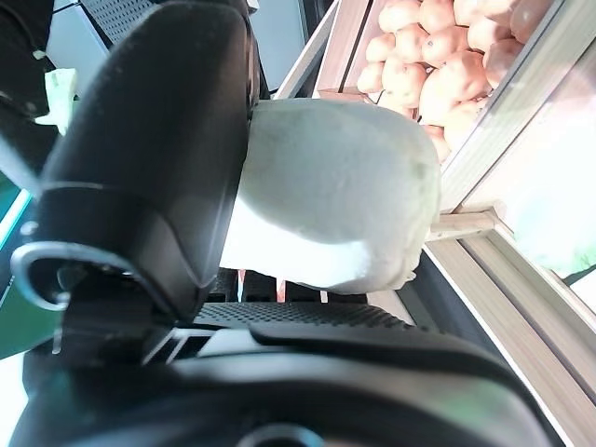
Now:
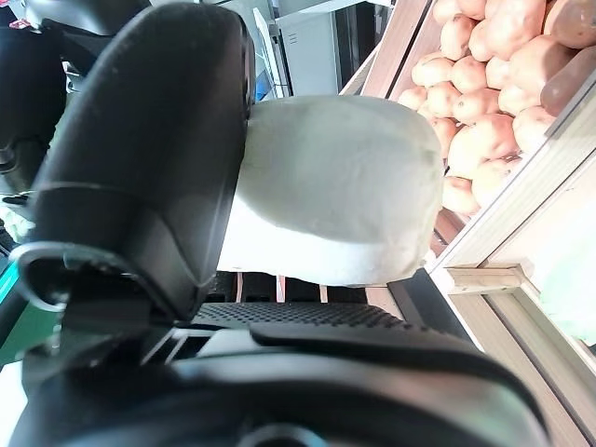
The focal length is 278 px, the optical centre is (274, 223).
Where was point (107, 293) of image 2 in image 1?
on the gripper
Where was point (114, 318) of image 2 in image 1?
on the gripper
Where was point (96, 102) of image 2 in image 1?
on the gripper
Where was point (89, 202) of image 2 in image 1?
on the gripper
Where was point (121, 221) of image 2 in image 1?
on the gripper
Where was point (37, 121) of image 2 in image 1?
out of view
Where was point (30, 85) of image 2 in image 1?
out of view
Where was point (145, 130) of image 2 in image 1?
on the gripper
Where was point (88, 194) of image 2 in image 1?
on the gripper
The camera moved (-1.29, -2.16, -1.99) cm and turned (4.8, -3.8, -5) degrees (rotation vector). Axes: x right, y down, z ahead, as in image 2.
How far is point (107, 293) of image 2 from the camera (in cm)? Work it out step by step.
Same point in image 1: it moves with the camera, so can't triangulate
Depth ≈ 4.8 cm
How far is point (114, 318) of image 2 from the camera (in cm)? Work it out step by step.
Same point in image 1: it moves with the camera, so can't triangulate
Depth ≈ 4.7 cm
